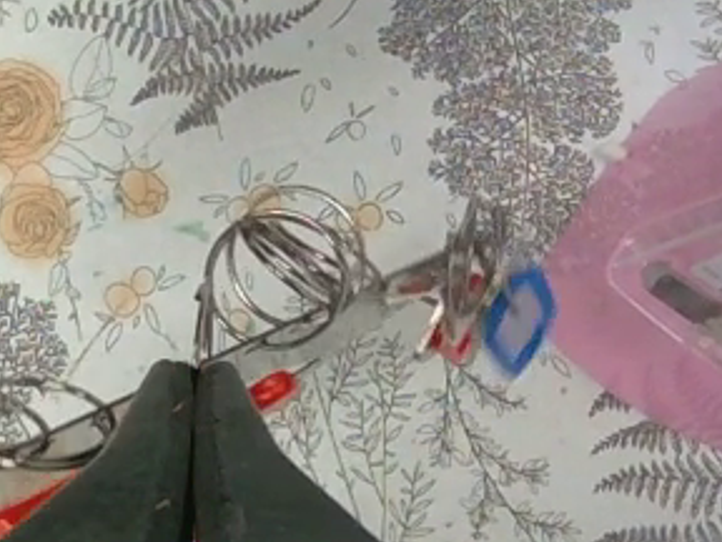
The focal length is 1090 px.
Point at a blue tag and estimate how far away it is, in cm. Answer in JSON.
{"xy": [520, 314], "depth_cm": 37.4}
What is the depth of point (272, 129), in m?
0.390
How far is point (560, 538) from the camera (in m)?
0.363
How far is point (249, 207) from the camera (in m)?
0.386
